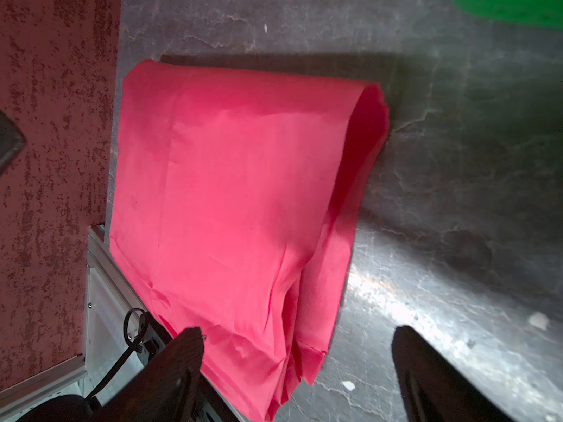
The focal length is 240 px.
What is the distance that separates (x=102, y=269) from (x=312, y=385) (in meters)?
0.402

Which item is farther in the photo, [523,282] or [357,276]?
[357,276]

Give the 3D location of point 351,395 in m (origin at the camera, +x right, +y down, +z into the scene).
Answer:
(0.050, 0.121, 0.165)

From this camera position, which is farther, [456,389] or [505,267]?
[505,267]

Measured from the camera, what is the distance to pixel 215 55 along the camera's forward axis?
21.6 cm

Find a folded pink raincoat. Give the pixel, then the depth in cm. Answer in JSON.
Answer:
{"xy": [233, 183], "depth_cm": 15.1}

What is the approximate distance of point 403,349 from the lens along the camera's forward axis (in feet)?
0.278

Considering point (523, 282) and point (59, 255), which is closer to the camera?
point (523, 282)

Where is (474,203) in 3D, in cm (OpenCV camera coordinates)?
(9.9, -0.4, 11.6)

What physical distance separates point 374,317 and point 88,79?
0.480 m

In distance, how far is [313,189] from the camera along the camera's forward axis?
0.119 meters

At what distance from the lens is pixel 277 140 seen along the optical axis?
12.6 centimetres

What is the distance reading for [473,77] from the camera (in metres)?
0.111

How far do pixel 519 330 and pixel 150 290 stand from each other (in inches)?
10.09

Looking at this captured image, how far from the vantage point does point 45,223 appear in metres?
0.400

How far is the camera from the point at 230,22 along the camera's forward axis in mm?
202

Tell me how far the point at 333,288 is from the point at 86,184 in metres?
0.457

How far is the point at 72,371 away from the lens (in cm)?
49.4
